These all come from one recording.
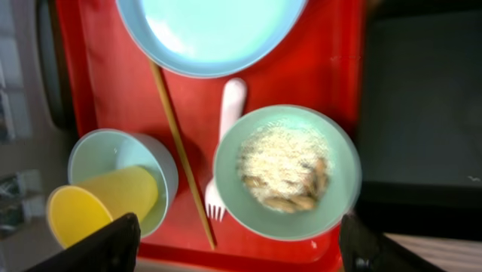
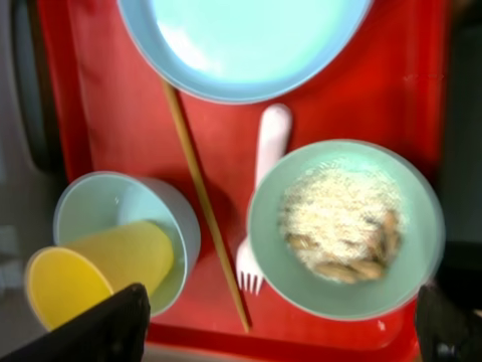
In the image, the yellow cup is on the left.
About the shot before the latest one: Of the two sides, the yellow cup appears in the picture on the left.
